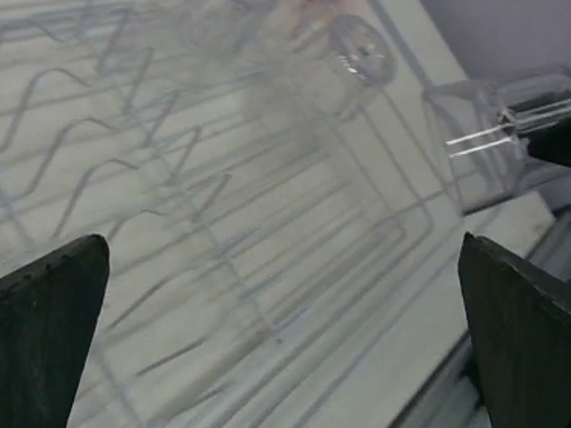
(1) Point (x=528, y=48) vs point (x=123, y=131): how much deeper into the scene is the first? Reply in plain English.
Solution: Looks like 14.1 inches.
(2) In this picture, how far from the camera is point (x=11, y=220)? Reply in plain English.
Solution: 14.2 inches.
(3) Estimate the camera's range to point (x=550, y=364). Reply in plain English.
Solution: About 3.8 inches from the camera.
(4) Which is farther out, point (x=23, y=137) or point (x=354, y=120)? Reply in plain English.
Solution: That would be point (x=354, y=120).
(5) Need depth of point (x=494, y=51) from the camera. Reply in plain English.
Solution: 32.3 inches from the camera.
